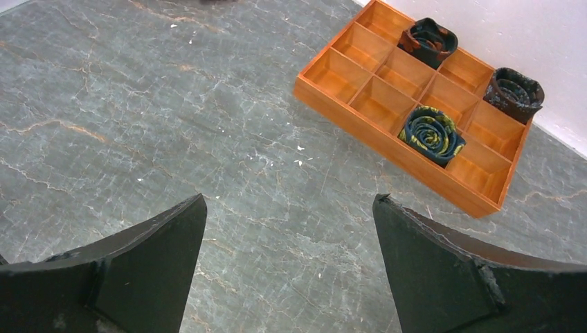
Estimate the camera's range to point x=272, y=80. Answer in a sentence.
In this image, the depth of point x=272, y=80 is roughly 49.9cm.
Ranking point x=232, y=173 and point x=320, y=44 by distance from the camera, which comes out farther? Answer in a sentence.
Between point x=320, y=44 and point x=232, y=173, the one that lies farther from the camera is point x=320, y=44.
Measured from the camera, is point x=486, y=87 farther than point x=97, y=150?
Yep
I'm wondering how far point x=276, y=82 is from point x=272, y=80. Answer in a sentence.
As the crow flies, point x=272, y=80 to point x=276, y=82 is 0.7cm.
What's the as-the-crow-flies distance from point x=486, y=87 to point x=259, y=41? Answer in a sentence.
A straight line from point x=486, y=87 to point x=259, y=41 would be 39.9cm long.
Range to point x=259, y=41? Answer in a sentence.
In this image, the depth of point x=259, y=41 is roughly 53.1cm.
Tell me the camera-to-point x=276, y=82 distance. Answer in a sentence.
The estimated depth of point x=276, y=82 from the camera is 49.9cm.
